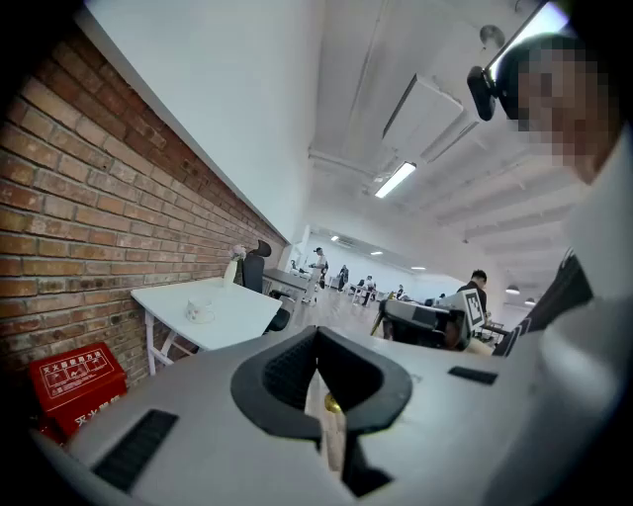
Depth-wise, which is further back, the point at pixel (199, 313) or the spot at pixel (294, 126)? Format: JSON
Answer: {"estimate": "spot at pixel (294, 126)"}
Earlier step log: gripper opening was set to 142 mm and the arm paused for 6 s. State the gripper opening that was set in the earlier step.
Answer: The gripper opening was set to 142 mm.
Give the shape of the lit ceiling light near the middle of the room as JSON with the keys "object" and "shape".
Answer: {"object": "ceiling light", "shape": "long rectangle"}
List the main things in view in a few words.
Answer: Brick wall, red box, tables, office chair, people, ceiling lights
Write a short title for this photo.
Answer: Gripper's View of a Busy Workspace
